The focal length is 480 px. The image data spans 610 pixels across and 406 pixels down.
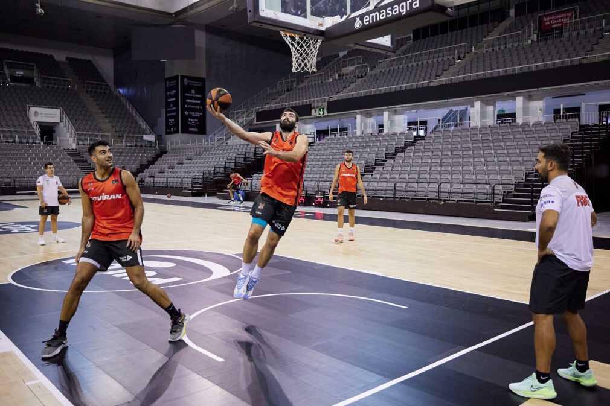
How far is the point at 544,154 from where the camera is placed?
3.22m

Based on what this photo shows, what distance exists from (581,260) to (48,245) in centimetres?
940

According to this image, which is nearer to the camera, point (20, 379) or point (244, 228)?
point (20, 379)

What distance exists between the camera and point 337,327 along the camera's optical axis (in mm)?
4484

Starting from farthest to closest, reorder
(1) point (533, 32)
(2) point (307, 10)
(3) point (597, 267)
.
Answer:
1. (1) point (533, 32)
2. (2) point (307, 10)
3. (3) point (597, 267)

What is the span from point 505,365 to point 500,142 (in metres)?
15.2

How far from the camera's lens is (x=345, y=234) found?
36.1 ft

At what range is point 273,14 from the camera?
10484 mm

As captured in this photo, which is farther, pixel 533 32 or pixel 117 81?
pixel 117 81

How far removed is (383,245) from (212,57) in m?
28.9

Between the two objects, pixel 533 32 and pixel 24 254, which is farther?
pixel 533 32

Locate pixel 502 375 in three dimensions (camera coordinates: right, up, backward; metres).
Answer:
(1.39, -1.22, -3.41)

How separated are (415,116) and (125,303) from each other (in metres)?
25.8

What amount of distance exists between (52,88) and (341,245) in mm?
34227

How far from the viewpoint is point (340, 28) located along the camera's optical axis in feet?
35.1

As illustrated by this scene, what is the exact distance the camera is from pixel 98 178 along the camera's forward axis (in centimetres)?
404

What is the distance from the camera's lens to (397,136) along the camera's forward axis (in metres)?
21.8

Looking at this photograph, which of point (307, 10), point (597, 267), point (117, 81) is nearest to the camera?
point (597, 267)

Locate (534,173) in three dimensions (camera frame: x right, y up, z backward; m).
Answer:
(7.24, 0.93, -15.20)

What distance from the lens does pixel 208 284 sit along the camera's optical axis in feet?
20.5

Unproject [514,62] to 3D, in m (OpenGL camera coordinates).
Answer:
(9.72, 6.54, -22.42)

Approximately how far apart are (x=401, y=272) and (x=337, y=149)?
55.1 ft

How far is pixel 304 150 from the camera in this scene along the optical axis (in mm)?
4641
